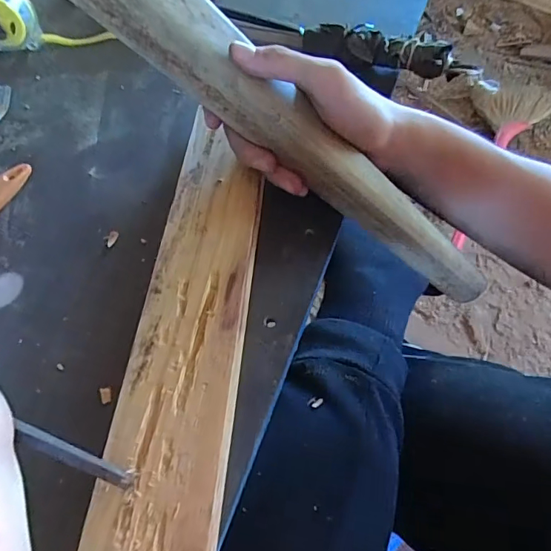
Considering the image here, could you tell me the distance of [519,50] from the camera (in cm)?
147.2

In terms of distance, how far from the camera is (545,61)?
4.678 feet

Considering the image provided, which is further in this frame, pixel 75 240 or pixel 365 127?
pixel 75 240

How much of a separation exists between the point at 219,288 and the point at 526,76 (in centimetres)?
154.7

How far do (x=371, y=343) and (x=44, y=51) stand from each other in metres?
0.43

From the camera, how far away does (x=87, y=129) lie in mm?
386

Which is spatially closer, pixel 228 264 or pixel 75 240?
pixel 228 264

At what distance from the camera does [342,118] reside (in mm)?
279

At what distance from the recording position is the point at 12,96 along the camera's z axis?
409mm

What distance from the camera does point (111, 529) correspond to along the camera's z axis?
220 millimetres

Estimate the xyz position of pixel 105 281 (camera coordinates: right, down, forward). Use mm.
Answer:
(-114, 3, 310)

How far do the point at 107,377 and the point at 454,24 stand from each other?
1834 millimetres

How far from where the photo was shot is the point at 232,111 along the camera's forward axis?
27.5 cm

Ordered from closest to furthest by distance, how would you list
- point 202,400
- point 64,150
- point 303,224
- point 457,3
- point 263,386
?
point 202,400 → point 263,386 → point 303,224 → point 64,150 → point 457,3

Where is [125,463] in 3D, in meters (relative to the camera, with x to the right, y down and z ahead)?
(-0.072, 0.090, 0.231)

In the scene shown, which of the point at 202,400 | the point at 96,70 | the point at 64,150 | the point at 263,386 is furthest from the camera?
the point at 96,70

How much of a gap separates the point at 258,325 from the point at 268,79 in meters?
0.15

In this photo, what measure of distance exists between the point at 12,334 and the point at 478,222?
33.5cm

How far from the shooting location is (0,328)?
301 mm

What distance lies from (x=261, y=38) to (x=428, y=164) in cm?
22.0

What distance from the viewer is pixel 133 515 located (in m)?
0.22

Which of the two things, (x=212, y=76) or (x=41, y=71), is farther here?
(x=41, y=71)

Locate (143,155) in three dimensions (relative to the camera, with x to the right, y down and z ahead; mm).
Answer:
(-106, -98, 364)
